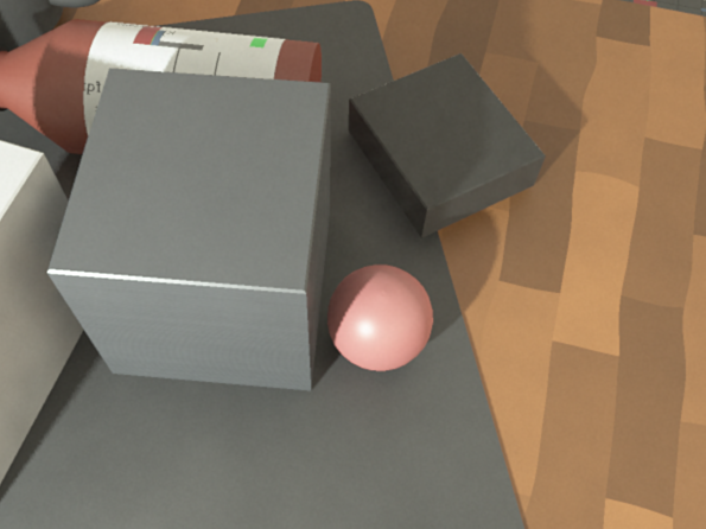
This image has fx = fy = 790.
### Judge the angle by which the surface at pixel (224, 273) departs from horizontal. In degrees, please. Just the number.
0

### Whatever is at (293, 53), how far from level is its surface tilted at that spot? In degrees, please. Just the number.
12

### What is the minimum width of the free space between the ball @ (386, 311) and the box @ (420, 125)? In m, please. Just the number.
0.03

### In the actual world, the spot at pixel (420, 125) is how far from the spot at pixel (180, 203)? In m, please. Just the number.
0.14

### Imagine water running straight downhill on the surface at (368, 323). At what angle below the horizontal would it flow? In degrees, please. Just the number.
35

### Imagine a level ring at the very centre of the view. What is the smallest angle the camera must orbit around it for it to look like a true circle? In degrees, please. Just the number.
29

